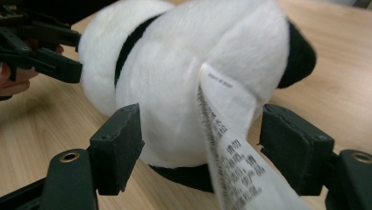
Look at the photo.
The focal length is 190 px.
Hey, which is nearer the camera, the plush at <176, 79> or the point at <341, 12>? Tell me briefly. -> I'd say the plush at <176, 79>.
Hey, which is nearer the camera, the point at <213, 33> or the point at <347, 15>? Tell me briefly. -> I'd say the point at <213, 33>.
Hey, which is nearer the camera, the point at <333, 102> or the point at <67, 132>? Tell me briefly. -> I'd say the point at <333, 102>.
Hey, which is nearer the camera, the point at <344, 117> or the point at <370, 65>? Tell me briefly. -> I'd say the point at <344, 117>.
